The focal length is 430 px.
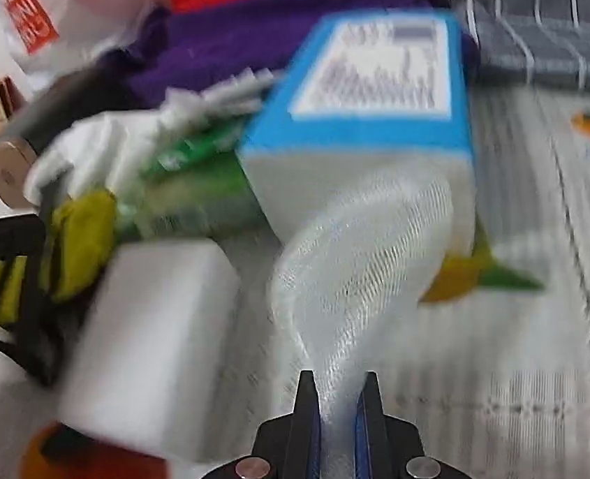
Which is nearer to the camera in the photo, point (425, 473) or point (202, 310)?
point (425, 473)

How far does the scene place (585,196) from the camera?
0.18 meters

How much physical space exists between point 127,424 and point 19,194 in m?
0.27

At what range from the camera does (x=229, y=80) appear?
12.24 inches

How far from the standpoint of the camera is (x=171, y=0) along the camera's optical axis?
49.5 cm

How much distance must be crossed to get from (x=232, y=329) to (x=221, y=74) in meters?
0.21

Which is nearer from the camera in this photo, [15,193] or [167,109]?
[167,109]

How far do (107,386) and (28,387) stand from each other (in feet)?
0.29

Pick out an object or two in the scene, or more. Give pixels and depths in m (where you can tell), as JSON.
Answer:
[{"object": "white mesh net", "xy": [364, 247]}, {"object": "white foam block", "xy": [155, 345], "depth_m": 0.139}, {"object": "blue tissue box", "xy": [371, 93], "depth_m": 0.170}]

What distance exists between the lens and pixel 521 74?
0.25 m

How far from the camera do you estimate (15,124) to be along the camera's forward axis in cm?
28.7

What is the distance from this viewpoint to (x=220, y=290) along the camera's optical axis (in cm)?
16.2

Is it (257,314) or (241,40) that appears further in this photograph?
(241,40)

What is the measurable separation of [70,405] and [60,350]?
0.189 ft

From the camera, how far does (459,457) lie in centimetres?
11.5

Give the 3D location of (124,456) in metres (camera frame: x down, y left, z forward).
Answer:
(0.082, 0.069, 0.144)

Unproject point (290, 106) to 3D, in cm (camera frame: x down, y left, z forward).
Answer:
(-5.7, 0.2, 17.8)

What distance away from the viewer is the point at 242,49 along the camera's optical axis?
41.3cm
